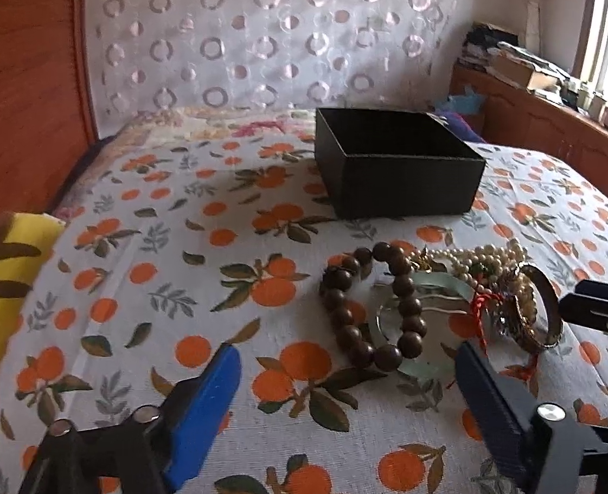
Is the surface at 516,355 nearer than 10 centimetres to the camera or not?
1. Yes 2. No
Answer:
2.
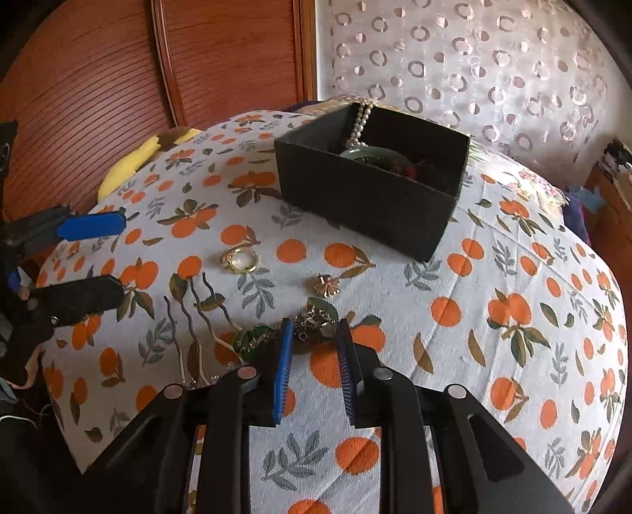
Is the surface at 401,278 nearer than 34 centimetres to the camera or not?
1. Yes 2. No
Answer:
1.
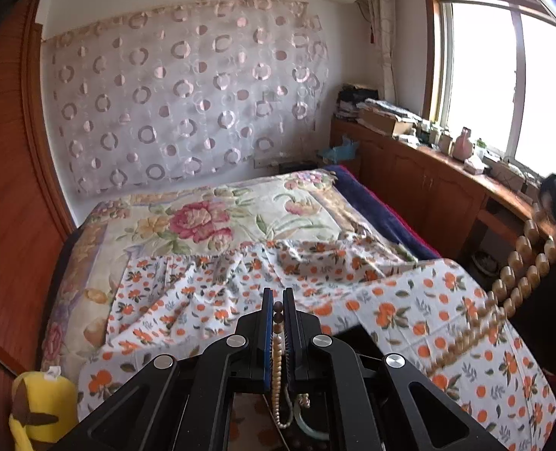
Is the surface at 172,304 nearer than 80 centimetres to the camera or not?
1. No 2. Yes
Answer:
2.
